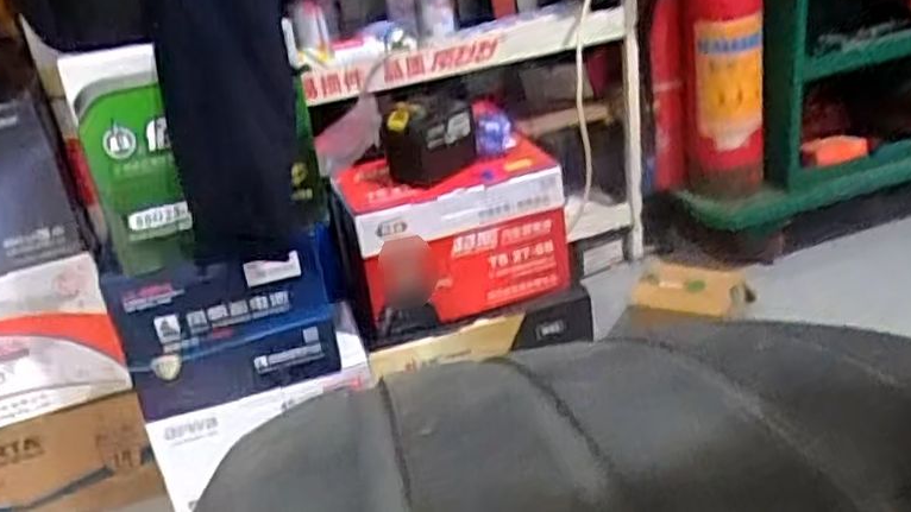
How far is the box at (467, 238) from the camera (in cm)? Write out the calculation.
Edge pixels: (358, 249), (565, 216)
True size ≈ 27.6 cm
Apparent size = sqrt((565 - 358)^2 + (249 - 216)^2) = 210 px
Focal length ≈ 850 px
Depth = focal length * true size / apparent size = 850 * 27.6 / 210 = 111.7 cm
